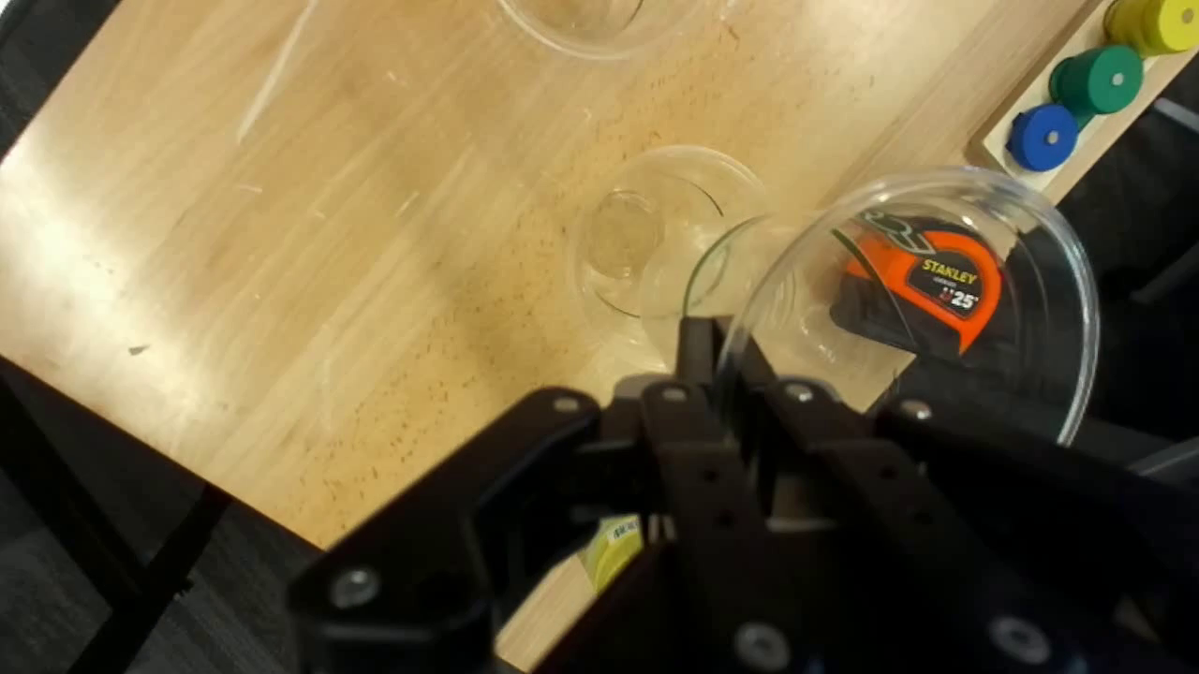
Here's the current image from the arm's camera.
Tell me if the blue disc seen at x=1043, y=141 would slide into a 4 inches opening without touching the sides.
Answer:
Yes.
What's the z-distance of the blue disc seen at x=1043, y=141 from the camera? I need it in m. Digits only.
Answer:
0.396
